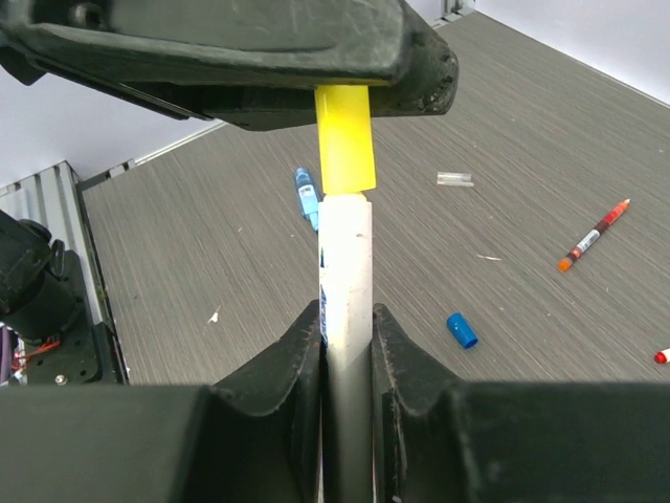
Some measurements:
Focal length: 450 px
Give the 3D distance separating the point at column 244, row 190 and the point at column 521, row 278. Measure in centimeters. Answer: Looks like 35.9 centimetres.
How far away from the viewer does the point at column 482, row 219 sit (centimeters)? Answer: Depth: 49.5 centimetres.
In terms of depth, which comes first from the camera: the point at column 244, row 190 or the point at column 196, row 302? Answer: The point at column 196, row 302 is closer.
